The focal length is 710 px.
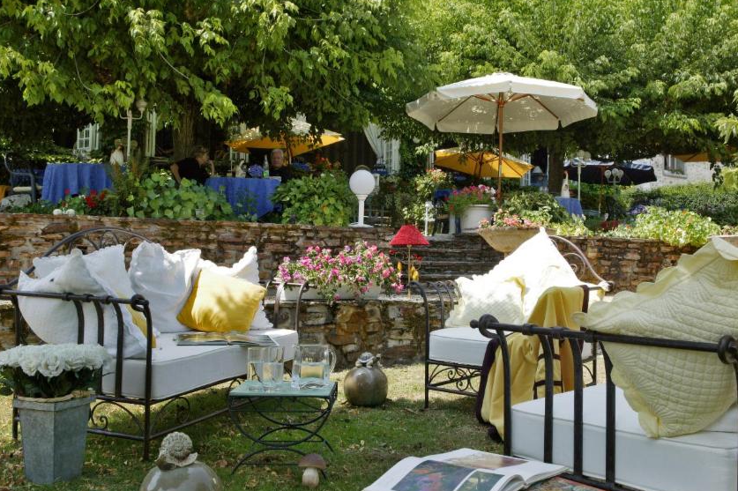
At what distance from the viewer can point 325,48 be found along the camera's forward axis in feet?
29.3

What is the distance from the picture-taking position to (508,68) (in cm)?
1320

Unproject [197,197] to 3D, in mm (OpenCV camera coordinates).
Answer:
(-1835, -513, 7748)

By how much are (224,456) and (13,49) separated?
6.34 meters

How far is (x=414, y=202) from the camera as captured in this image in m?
11.9

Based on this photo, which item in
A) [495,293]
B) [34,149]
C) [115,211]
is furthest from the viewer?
[34,149]

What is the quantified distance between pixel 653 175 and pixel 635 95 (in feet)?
19.0

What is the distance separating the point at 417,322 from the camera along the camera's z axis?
7.14 m

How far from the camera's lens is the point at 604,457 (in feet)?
7.86

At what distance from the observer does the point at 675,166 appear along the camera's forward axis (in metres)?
24.0

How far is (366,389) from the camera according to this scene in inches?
197

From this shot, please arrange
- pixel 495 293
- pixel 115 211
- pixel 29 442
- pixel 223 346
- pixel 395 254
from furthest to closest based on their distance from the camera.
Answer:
pixel 395 254 > pixel 115 211 > pixel 495 293 > pixel 223 346 > pixel 29 442

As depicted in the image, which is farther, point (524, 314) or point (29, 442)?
point (524, 314)

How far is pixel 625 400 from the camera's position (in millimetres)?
2632

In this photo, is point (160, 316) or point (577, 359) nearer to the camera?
point (577, 359)

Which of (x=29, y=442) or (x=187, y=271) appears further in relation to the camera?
(x=187, y=271)

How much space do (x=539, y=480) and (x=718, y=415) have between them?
0.62m

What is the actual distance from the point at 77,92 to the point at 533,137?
8.50 m

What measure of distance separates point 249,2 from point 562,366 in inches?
233

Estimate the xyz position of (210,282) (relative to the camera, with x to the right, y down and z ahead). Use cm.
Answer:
(-110, 26, 502)

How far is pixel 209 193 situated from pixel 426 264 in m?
3.25

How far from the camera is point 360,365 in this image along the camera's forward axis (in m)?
5.12

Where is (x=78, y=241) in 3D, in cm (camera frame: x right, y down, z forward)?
(-267, -4, 668)
